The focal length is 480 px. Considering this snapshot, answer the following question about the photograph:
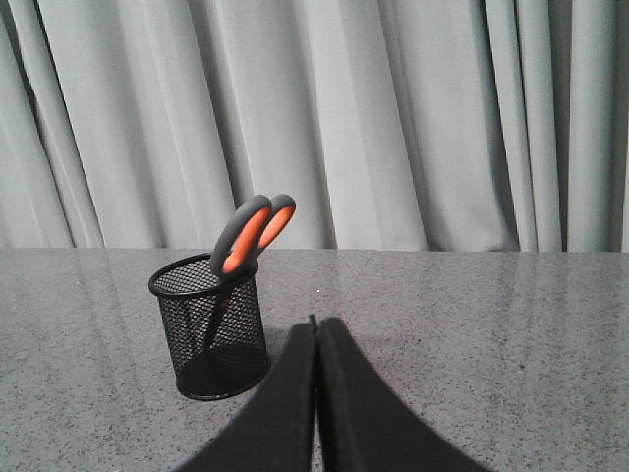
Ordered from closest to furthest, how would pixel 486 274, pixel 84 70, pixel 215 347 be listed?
pixel 215 347
pixel 486 274
pixel 84 70

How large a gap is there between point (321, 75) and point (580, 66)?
30.5 cm

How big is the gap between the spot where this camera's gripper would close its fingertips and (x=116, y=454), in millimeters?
295

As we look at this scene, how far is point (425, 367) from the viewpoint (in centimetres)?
39.4

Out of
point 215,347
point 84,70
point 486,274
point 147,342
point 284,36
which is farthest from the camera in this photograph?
point 84,70

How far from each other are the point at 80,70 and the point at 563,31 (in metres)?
0.68

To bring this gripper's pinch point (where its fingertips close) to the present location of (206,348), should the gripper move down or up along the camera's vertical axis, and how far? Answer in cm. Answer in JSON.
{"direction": "down", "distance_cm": 6.3}

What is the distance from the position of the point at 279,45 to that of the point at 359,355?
62.6 centimetres

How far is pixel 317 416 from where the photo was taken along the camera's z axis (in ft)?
0.31

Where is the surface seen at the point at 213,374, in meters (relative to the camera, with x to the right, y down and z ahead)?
(-0.083, 0.117, 0.382)

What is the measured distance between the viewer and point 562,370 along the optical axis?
367 mm

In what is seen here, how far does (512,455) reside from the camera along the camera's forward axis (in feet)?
0.97

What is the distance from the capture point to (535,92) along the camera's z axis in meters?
0.58

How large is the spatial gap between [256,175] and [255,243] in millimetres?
371

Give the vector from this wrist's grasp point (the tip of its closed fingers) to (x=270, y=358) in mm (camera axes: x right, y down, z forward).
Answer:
(-44, 88, 319)

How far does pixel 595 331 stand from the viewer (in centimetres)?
41.1

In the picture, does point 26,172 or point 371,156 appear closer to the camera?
point 371,156

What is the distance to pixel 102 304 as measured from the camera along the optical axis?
0.61 m

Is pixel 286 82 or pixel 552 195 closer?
pixel 552 195

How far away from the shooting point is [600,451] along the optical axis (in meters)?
0.29

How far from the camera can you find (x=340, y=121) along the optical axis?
2.106 feet

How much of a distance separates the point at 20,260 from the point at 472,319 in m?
0.77

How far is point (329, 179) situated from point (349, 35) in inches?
7.48

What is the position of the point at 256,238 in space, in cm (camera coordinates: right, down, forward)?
(-4.5, 0.9, 34.4)

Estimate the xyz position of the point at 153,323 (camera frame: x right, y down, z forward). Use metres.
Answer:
(-0.183, 0.108, 0.537)

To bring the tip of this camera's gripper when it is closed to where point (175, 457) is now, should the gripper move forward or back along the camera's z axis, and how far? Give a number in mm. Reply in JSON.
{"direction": "forward", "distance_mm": 213}
